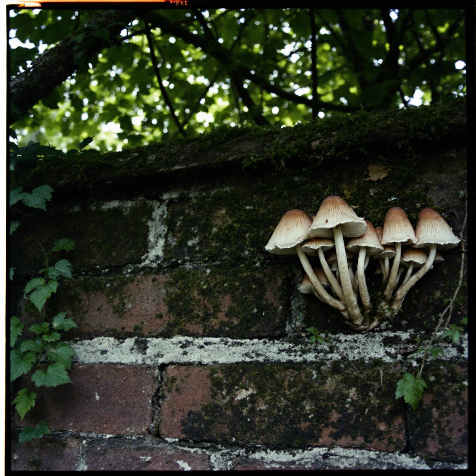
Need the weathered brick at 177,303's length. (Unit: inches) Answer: 9.8 inches
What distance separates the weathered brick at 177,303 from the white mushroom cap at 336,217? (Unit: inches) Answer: 7.0 inches
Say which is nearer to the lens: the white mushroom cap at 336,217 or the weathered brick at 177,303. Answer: The white mushroom cap
